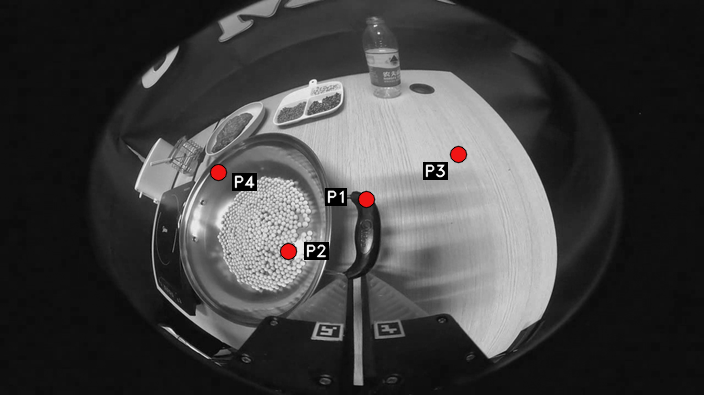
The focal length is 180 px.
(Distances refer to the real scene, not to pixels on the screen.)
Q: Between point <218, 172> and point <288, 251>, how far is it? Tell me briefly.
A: The straight-line distance between point <288, 251> and point <218, 172> is 19.6 centimetres.
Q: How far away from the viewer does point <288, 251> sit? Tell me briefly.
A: Point <288, 251> lies at roughly 20.7 centimetres from the camera.
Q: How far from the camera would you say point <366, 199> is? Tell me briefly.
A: Along the camera's viewing axis, point <366, 199> is 15.2 centimetres out.
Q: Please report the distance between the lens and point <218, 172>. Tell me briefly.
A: The range from the camera to point <218, 172> is 23.2 centimetres.
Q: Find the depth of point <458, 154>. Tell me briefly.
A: The camera is separated from point <458, 154> by 21.9 centimetres.
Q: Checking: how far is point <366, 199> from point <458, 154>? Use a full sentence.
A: The segment joining point <366, 199> and point <458, 154> has a length of 17.8 centimetres.
